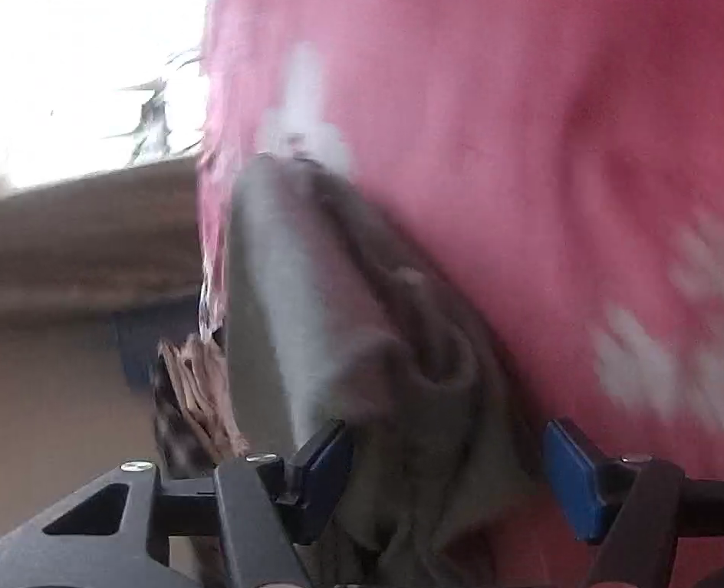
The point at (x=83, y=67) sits 247.3 centimetres from the camera.
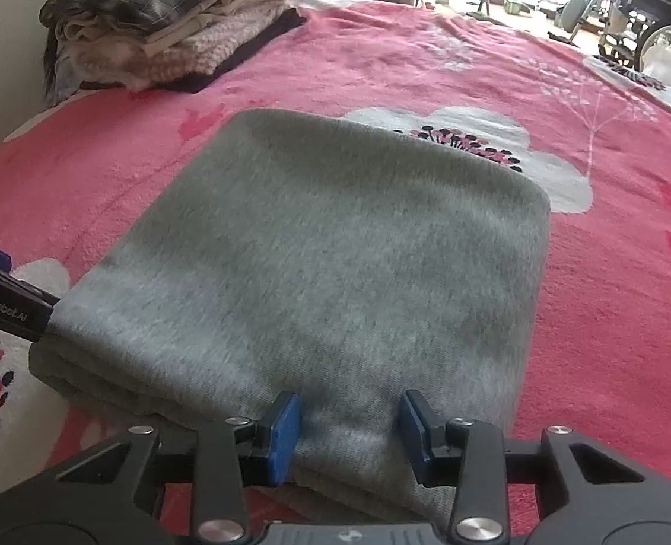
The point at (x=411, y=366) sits 16.9 centimetres from the camera.
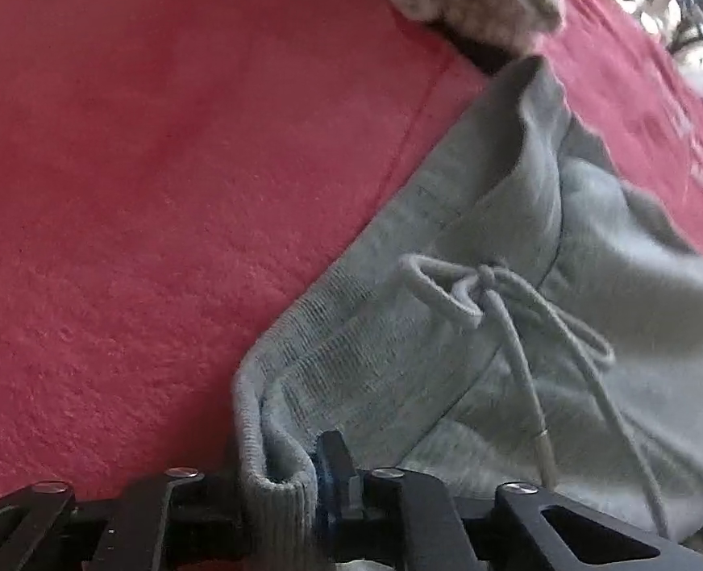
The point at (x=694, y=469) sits 22.8 centimetres from the camera.
